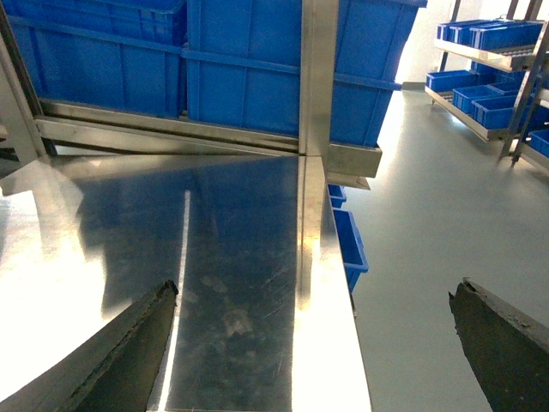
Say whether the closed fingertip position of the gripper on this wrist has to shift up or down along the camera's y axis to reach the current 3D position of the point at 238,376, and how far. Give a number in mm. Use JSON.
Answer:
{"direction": "down", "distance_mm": 122}

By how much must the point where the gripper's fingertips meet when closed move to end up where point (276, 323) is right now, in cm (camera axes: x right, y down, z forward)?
(-1.1, 9.1, 25.1)

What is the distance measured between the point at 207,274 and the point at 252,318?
0.092 metres

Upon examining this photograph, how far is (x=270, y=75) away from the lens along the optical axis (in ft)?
2.439

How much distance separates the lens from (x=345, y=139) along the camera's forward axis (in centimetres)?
81.6

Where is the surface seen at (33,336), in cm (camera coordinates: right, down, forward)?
(-24.4, 12.3, 34.0)

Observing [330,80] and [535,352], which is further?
[330,80]

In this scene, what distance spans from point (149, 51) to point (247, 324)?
696mm

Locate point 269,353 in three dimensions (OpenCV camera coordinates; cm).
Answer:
(-0.8, 13.3, 32.2)

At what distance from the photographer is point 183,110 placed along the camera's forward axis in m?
0.871

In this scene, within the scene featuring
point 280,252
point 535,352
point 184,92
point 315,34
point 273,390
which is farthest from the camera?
point 184,92

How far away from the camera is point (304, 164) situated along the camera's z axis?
709 mm

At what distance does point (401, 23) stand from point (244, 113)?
1.230 feet

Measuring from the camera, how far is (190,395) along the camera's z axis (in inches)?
11.27

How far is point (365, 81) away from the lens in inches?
29.00

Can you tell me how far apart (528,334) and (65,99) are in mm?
1014

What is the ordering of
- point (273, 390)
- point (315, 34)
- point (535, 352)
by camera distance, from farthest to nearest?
point (315, 34) → point (273, 390) → point (535, 352)

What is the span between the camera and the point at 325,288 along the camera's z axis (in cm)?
39.5

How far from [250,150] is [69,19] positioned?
49.0 centimetres

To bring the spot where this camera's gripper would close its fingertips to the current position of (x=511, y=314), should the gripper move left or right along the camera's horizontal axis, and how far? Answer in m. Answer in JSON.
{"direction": "right", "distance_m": 0.046}

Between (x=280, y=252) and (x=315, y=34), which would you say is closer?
(x=280, y=252)

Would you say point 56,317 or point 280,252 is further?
point 280,252

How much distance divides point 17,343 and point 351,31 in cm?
73.3

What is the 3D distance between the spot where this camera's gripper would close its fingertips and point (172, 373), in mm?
257

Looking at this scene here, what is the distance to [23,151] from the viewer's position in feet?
2.487

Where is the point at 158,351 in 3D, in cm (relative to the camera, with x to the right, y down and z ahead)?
(-3.3, 3.8, 9.2)

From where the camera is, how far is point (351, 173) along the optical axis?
0.823 metres
